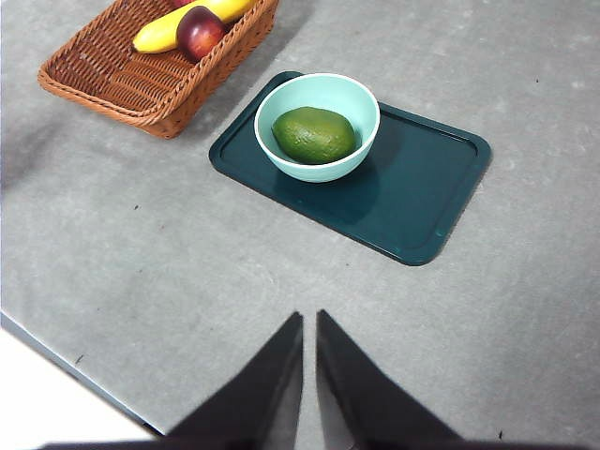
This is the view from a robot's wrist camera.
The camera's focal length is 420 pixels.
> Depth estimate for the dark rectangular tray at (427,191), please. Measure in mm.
About 414 mm from the camera.
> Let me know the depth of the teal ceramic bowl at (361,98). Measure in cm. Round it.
That's 42 cm.
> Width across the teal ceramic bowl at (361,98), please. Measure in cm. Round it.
Somewhere near 12 cm.
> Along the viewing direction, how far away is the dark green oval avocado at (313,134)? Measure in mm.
Looks like 404 mm.
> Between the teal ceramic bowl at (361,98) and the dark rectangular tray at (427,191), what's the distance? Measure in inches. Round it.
4 in
